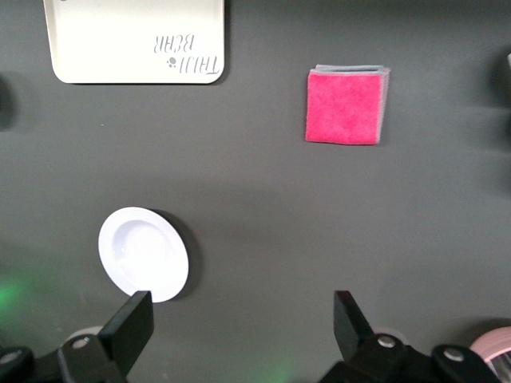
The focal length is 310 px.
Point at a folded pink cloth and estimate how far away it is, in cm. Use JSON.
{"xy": [347, 104], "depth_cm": 50.0}
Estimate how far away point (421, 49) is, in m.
0.467
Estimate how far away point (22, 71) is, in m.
0.675
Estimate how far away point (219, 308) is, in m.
0.684
